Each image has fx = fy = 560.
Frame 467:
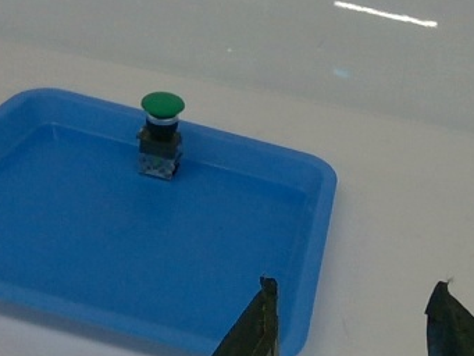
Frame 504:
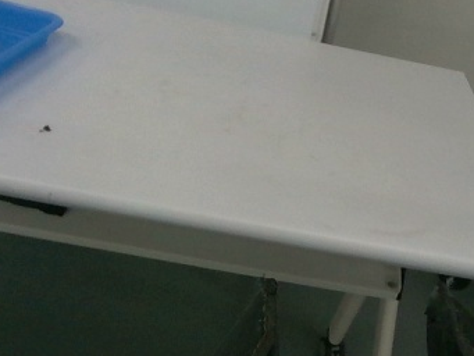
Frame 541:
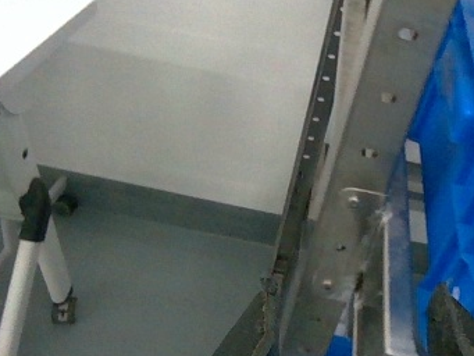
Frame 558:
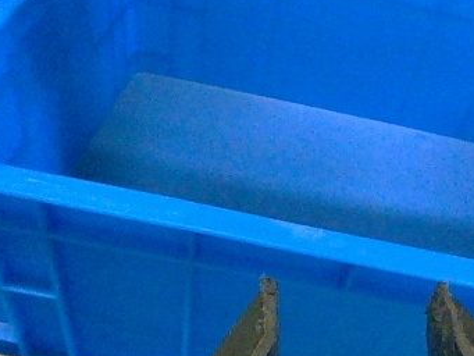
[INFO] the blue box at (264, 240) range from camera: 21.4 cm
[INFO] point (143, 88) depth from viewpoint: 53.0 cm
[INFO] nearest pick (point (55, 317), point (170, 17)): Point (55, 317)
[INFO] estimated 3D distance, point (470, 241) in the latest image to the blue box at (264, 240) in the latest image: 29.9 cm
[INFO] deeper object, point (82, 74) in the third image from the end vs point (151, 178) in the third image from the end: Point (82, 74) in the third image from the end
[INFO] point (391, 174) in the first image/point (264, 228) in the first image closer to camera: Point (264, 228) in the first image
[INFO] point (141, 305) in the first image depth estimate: 41.4 cm
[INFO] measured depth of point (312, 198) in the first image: 53.3 cm
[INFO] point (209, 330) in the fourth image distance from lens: 27.8 cm
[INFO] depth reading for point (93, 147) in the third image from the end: 58.8 cm
